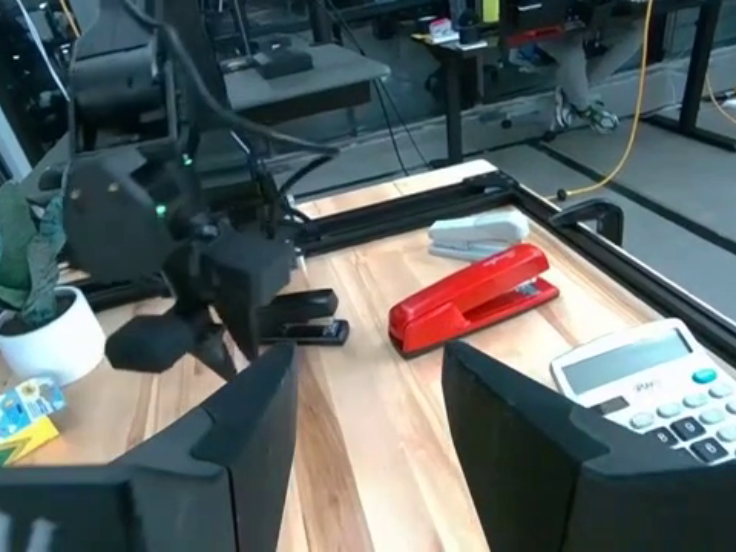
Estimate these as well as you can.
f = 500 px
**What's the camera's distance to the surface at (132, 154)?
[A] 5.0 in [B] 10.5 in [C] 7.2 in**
B

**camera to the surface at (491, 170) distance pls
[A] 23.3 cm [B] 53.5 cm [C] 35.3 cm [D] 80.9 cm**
D

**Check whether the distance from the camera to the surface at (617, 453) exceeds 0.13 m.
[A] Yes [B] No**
B

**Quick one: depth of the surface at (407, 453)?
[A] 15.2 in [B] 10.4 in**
A

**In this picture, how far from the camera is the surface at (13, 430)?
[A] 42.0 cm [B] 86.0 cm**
A

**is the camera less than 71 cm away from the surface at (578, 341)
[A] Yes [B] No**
A

